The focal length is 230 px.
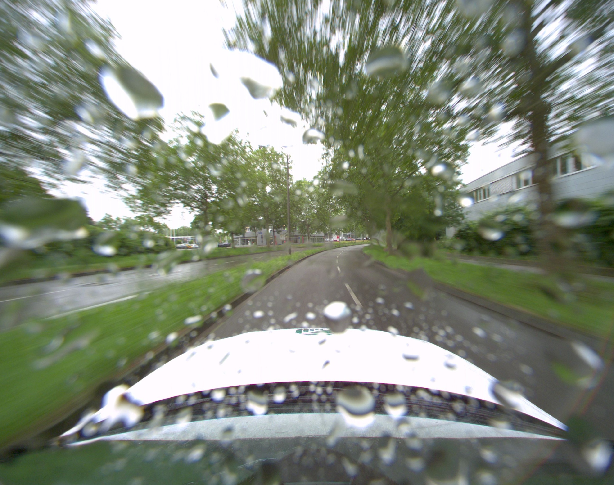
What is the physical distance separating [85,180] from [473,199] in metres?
47.3

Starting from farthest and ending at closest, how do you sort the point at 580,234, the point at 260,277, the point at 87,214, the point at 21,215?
the point at 87,214, the point at 21,215, the point at 580,234, the point at 260,277

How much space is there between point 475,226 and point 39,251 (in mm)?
35175

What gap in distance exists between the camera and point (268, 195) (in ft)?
125

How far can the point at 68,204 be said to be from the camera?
14.9 meters

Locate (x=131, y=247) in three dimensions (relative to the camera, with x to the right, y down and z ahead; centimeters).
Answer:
(-2191, 81, 2803)

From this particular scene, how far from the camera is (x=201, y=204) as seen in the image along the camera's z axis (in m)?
27.0

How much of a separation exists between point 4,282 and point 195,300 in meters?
9.40

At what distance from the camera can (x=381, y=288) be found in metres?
7.70

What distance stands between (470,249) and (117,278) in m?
26.2

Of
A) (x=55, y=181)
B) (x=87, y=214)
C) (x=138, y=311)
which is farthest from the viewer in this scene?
(x=87, y=214)

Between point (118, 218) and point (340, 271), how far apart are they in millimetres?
67272

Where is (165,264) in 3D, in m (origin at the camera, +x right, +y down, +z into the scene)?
(-10.16, 1.60, 15.99)

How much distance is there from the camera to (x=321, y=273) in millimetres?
11636

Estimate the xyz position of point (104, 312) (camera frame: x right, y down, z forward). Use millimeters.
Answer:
(-3758, 1287, 4177)

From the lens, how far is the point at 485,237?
18961 millimetres

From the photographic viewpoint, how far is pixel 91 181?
13113 millimetres

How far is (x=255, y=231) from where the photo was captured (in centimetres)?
6230

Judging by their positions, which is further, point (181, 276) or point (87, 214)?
point (87, 214)

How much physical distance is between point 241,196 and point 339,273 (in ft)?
72.4

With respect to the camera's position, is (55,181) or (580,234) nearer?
(580,234)

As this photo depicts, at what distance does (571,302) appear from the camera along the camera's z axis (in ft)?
16.7
